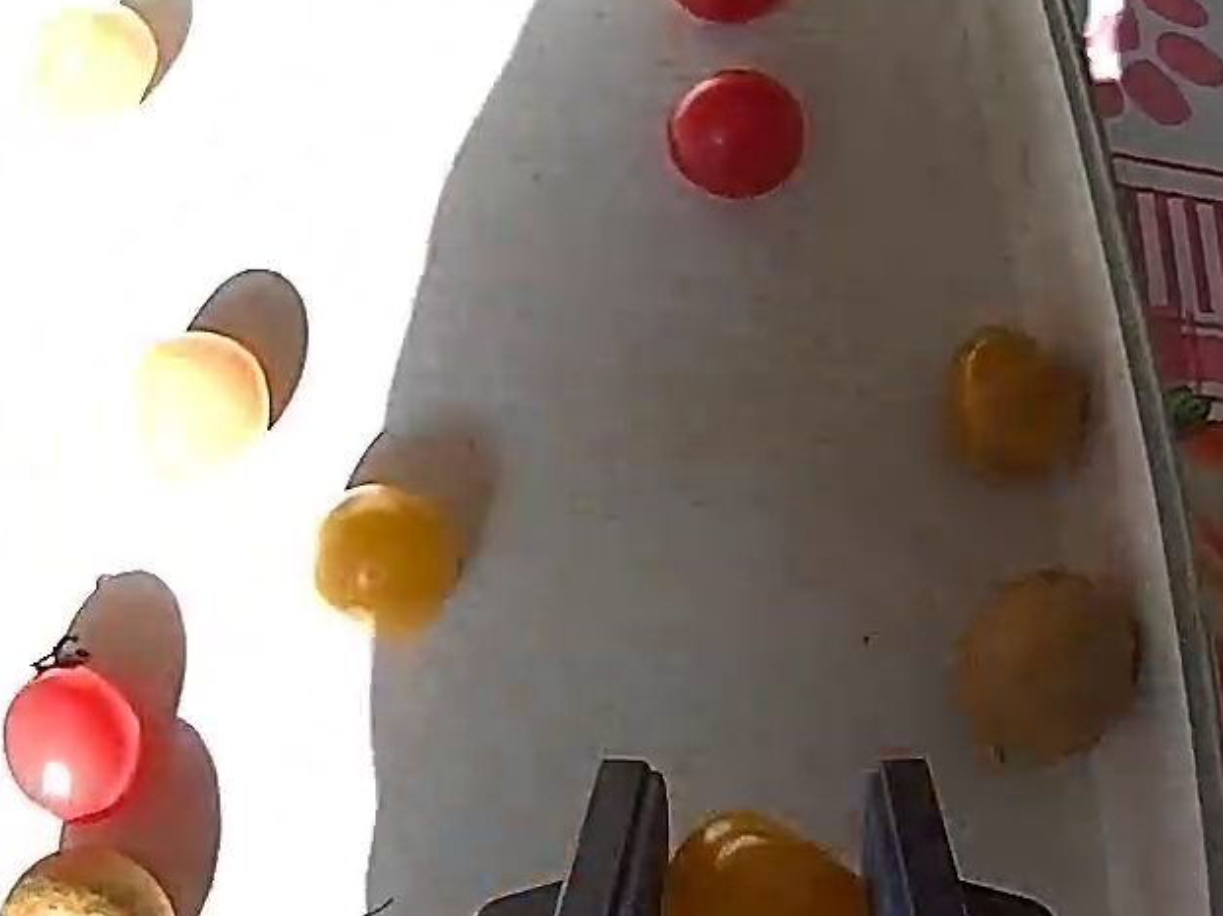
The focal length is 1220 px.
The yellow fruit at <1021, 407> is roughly 0.8 inches across.
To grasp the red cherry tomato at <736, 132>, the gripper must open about 0.8 inches.
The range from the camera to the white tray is 7.1 inches.
